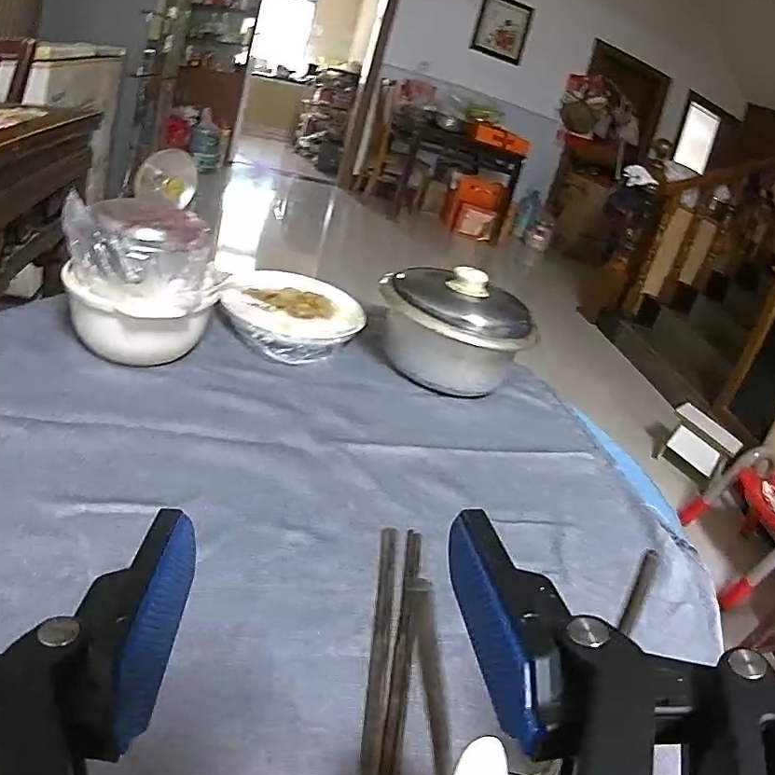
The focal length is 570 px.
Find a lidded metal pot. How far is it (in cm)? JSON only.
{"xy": [459, 333], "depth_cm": 65.8}
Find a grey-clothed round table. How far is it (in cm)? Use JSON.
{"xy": [226, 463], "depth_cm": 51.1}
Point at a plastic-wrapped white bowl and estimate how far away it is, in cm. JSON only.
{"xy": [137, 324], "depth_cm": 56.7}
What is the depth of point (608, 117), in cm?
445.4
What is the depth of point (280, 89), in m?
4.708
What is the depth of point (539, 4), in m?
3.917
